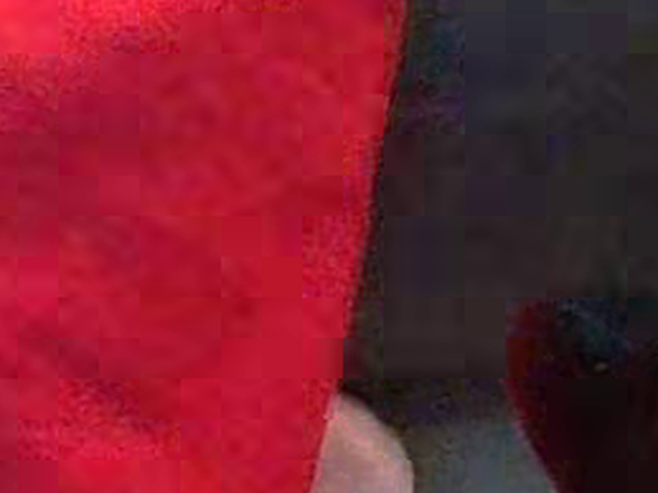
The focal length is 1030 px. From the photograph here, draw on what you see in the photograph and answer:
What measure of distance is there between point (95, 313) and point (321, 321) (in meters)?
0.045

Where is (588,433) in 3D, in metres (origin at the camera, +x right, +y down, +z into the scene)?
(0.023, 0.017, 0.095)

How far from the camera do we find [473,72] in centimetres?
23.5

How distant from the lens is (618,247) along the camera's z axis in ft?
0.878

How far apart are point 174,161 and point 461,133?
8.7 cm

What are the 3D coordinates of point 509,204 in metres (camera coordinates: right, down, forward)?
(0.041, -0.009, 0.255)

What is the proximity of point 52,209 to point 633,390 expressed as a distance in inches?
4.23

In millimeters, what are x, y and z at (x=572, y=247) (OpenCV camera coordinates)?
(58, 1, 266)

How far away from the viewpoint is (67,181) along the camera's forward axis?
6.61 inches

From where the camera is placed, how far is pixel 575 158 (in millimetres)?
248

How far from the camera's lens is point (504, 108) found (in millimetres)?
240

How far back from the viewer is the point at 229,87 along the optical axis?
0.181m

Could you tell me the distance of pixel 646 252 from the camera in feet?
0.885

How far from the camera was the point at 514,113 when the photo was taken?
9.46 inches

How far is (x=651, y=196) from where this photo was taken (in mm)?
257

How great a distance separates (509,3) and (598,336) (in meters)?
0.150
